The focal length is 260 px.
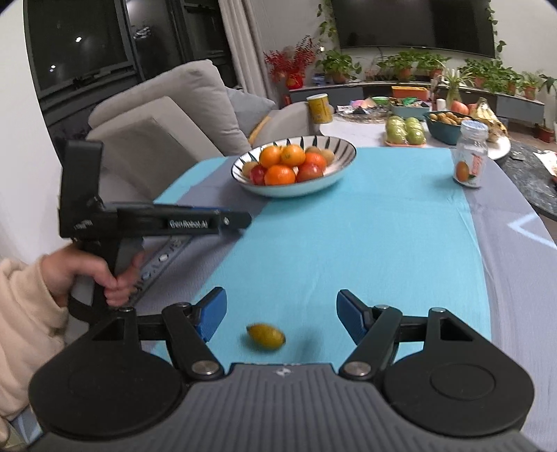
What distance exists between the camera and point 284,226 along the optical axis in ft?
0.934

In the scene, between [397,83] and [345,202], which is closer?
[345,202]

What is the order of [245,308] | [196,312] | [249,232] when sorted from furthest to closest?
[249,232], [245,308], [196,312]

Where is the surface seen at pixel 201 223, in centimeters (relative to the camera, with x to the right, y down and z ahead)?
(-6.6, -0.6, 20.6)

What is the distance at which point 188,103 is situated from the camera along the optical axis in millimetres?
557

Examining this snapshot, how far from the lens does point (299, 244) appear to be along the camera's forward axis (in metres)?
0.255

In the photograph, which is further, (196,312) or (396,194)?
(396,194)

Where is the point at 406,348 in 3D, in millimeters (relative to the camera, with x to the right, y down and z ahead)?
(78, 74, 136)

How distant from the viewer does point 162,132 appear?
1.695 ft

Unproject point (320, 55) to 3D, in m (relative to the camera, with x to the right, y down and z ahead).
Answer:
(0.362, -1.626, 1.992)

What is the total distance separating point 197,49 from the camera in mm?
1619

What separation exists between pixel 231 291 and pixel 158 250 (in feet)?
0.439

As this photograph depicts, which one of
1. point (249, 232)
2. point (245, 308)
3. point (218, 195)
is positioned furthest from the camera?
point (218, 195)

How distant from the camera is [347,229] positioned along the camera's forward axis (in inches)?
10.20

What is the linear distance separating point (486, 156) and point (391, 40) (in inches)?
92.19

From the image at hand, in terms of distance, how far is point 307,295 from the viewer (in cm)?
20.4

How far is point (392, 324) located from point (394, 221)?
19.9cm

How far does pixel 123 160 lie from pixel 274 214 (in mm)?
678

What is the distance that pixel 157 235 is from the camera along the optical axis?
18.1 centimetres

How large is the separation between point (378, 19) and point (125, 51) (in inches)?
82.24

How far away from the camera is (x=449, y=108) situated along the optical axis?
2.961ft

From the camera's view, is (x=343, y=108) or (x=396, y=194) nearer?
(x=396, y=194)

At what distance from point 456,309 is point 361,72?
2.489 metres
